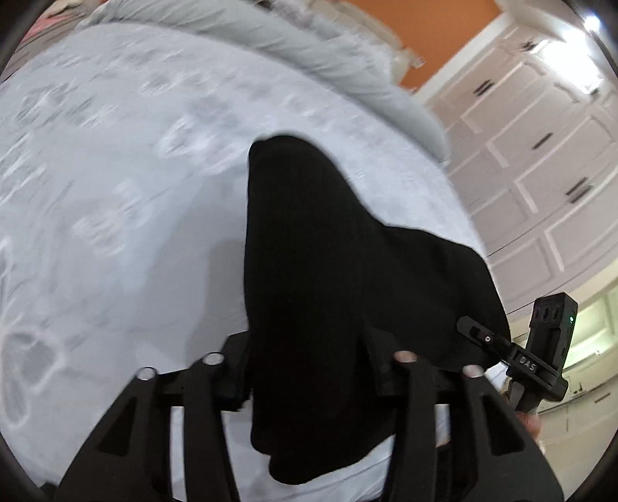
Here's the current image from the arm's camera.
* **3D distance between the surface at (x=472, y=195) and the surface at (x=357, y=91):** 123.2 cm
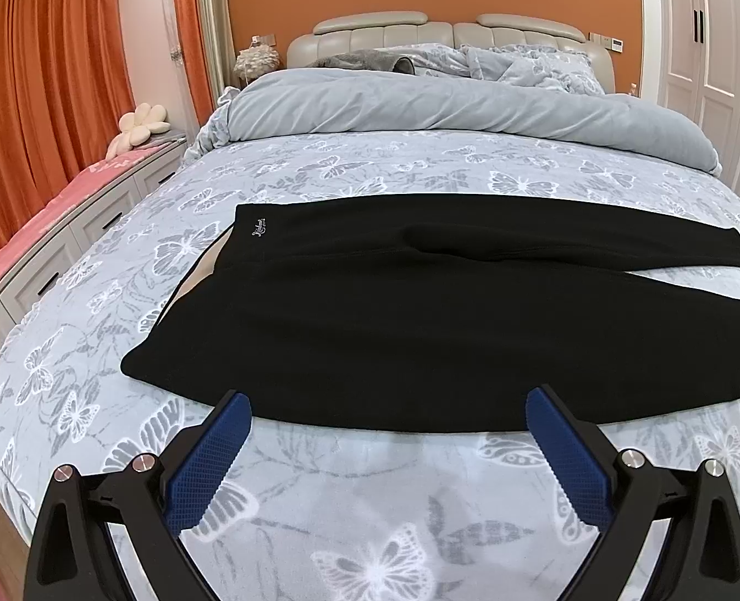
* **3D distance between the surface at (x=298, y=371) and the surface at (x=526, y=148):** 75.1 cm
